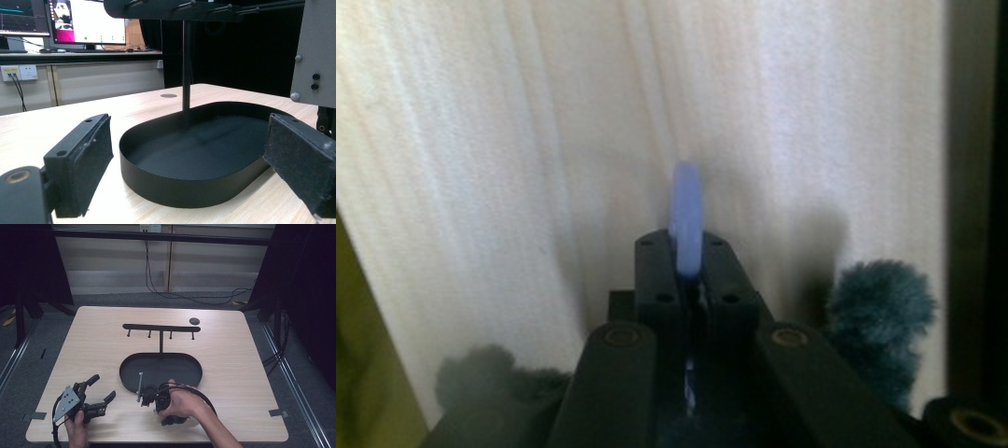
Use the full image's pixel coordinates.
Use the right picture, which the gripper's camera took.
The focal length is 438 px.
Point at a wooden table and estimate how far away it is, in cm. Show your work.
Location: (517, 151)
Edge pixels: (341, 209), (948, 209)
Apparent size = 948 - 341 = 607 px
Actual size ≈ 15.0 cm
Depth = focal length · actual size / apparent size = 438 · 15.0 / 607 = 10.8 cm
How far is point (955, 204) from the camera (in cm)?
9.7
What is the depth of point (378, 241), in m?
0.12
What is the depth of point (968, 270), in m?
0.10
